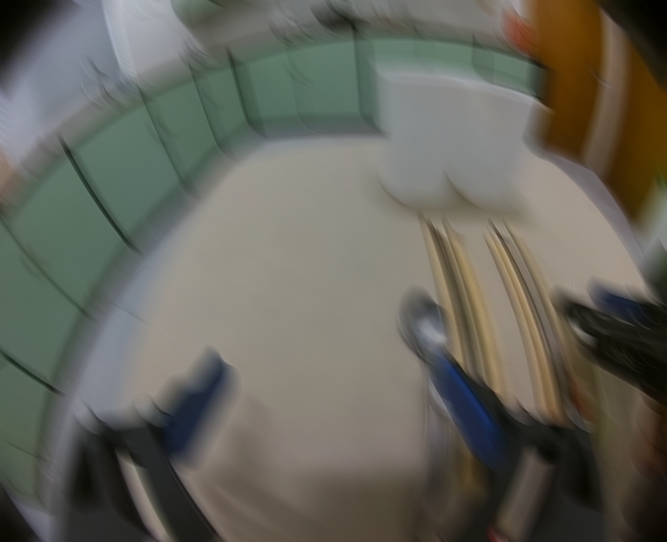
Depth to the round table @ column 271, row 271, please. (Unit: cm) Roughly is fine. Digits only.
18
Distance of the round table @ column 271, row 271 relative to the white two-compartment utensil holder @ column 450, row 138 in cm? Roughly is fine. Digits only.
18
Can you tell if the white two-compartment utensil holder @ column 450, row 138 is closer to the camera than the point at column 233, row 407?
No.
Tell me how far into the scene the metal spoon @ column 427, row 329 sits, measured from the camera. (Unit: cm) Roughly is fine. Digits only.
13
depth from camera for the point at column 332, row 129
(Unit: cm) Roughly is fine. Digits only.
158
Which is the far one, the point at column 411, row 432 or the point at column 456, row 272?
point at column 456, row 272
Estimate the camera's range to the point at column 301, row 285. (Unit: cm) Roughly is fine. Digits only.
17
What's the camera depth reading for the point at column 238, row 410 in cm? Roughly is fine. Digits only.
12
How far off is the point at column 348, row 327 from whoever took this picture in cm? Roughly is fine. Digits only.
15
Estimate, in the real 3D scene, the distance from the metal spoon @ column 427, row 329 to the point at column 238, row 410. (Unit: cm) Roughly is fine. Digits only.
11
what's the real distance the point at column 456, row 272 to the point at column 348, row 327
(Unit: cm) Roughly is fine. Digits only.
8
